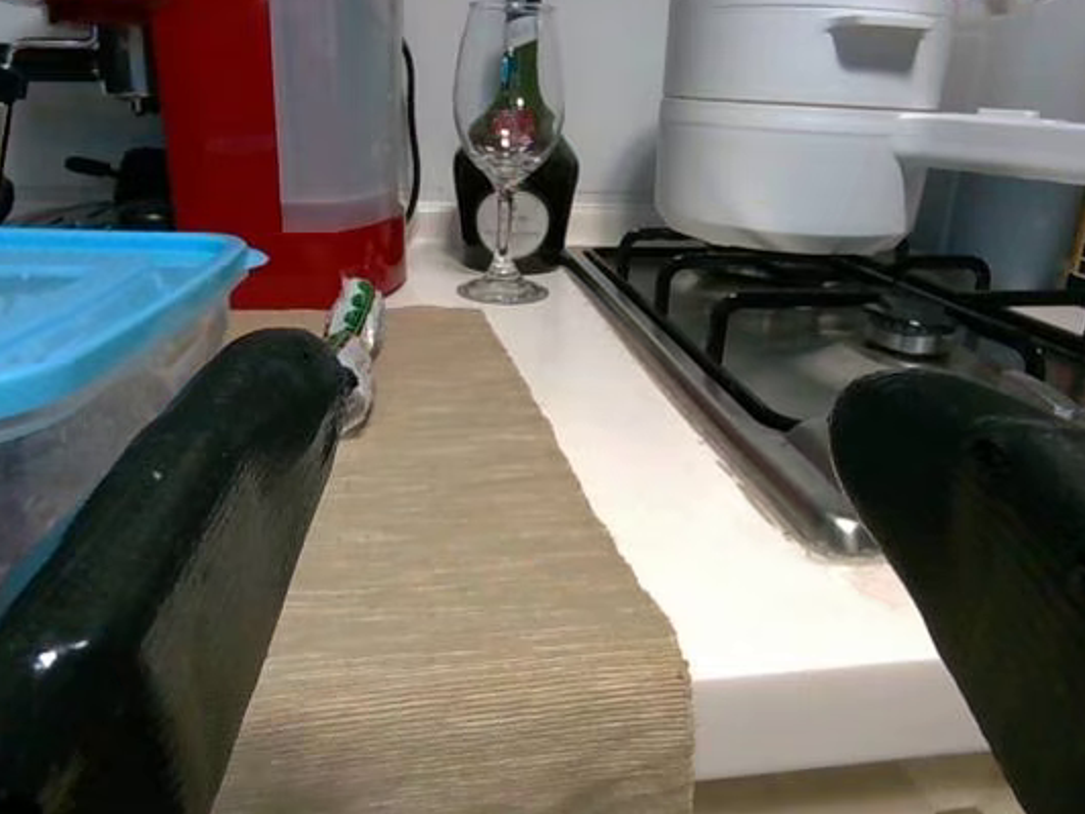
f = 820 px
Prompt: Next: overall length of the white pot @ (x=784, y=178). A rough figure will do.
Response: approx. 17 cm

Prompt: How wide should I open the fingers to get around the white pot @ (x=784, y=178)? A rough figure will do.
Response: approx. 9 cm

Prompt: Compute the depth of the white pot @ (x=784, y=178) in camera coordinates. A rough figure will do.
Response: approx. 51 cm

